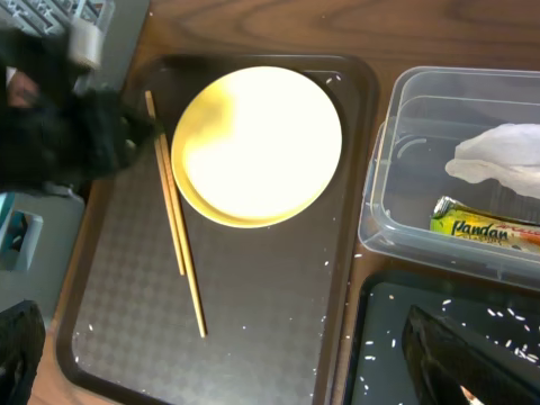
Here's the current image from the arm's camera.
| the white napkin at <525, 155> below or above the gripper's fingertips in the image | Above |
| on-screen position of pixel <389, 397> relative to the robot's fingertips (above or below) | Below |
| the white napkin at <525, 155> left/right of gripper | Right |
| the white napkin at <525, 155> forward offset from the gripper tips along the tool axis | 0.216 m |
